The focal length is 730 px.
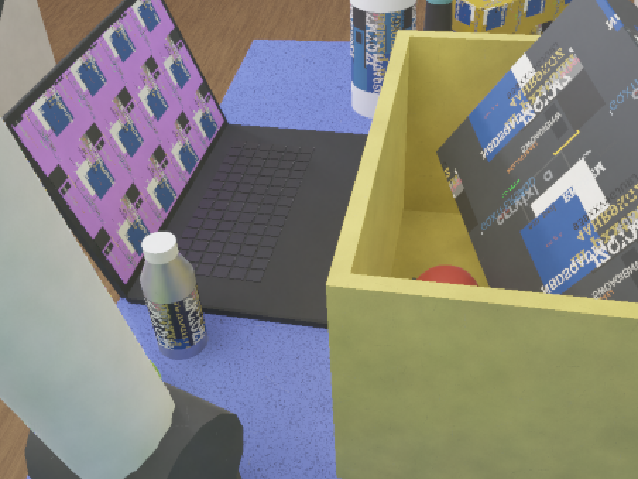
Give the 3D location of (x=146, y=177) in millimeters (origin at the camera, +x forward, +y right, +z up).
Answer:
(831, -197, 71)

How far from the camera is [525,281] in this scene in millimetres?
602

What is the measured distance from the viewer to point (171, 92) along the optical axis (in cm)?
90.8

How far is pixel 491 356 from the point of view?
47.3 cm

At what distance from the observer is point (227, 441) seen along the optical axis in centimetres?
50.4

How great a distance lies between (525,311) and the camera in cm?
44.2

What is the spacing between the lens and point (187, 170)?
2.986 feet

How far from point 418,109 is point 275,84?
15.89 inches

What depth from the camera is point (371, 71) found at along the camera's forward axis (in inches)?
39.21

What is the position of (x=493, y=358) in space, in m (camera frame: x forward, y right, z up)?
(0.474, 0.113, -0.077)

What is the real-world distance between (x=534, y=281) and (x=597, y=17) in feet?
0.711

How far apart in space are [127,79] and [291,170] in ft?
0.745

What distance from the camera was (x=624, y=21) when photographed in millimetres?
575

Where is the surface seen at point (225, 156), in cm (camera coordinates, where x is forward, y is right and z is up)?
(96.3, -12.4, 11.0)

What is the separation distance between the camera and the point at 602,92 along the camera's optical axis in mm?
572
